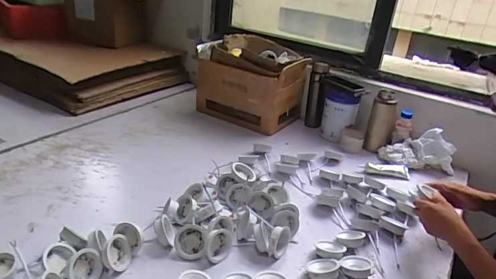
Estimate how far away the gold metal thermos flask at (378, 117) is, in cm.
138.3
